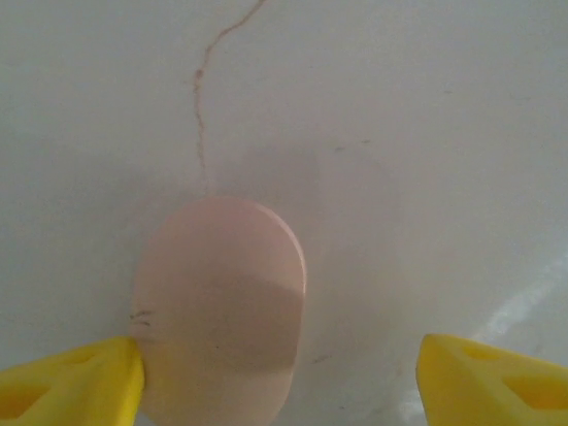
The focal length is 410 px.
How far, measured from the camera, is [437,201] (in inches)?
4.63

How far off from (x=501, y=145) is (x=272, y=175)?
2.61 inches

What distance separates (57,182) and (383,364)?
0.354 feet

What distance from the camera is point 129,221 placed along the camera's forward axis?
11.4 cm

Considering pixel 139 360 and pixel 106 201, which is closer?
pixel 139 360

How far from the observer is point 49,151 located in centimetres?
11.2

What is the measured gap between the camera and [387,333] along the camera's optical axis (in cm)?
12.0

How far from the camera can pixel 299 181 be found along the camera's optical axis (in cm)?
11.5

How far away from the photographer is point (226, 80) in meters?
0.112

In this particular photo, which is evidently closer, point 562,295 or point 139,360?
point 139,360

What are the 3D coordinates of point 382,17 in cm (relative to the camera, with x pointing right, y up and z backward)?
(2.8, 5.5, -11.3)

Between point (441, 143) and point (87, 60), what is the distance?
0.103 metres

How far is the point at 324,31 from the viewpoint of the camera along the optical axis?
0.369 ft

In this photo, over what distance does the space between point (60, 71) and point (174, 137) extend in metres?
0.037

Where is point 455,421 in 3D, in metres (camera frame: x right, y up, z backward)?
(0.032, -0.039, -0.076)

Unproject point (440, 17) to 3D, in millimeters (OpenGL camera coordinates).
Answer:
(44, 55, -114)

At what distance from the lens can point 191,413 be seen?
0.301 feet

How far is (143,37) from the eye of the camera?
4.34 inches

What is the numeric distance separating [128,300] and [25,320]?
3.1 cm

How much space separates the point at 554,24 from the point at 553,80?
0.016 m
